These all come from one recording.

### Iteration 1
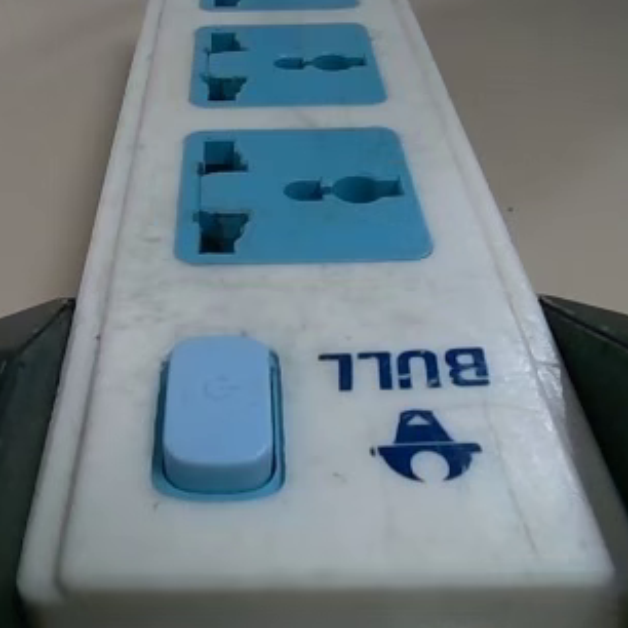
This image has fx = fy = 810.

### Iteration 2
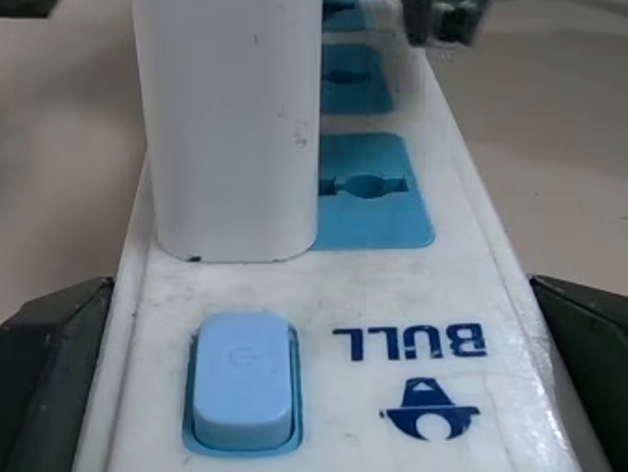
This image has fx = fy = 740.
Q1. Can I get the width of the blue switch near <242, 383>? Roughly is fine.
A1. approx. 1 cm

